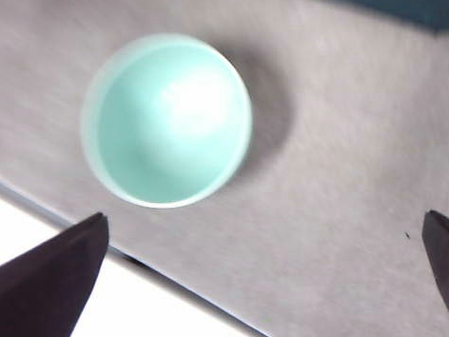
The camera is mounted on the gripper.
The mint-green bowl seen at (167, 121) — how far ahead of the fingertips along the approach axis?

The mint-green bowl seen at (167, 121) lies ahead of the gripper tips, along the gripper axis, by 0.219m.

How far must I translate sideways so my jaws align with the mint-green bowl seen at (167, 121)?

Laterally, the mint-green bowl seen at (167, 121) lies away from the gripper tips by 0.079m left.

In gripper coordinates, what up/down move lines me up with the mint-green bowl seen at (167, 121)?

For the arm to point straight at the mint-green bowl seen at (167, 121), its up/down shift in gripper coordinates is 0.052m down.

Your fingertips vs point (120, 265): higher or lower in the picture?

In the picture, the fingertips appear higher than point (120, 265).

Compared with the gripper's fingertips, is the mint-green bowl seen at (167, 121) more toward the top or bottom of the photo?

The mint-green bowl seen at (167, 121) is nearer the top of the photo than the gripper's fingertips.

